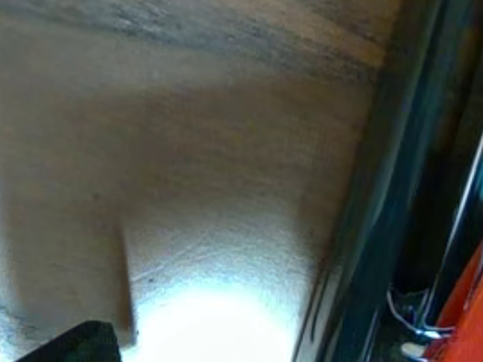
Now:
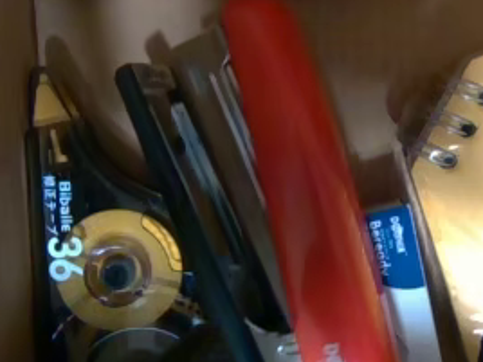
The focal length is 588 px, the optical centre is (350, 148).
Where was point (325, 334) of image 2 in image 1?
moved
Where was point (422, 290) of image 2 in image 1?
out of view
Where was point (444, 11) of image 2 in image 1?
out of view
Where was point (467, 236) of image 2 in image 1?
out of view
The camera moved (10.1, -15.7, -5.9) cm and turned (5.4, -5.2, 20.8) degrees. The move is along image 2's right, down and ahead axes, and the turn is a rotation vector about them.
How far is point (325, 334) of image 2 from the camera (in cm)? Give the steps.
Match in image 1: it moved, so can't triangulate
Estimated depth ≈ 11.6 cm
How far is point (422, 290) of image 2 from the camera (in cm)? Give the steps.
Match in image 1: out of view, so can't triangulate
Estimated depth ≈ 13.6 cm
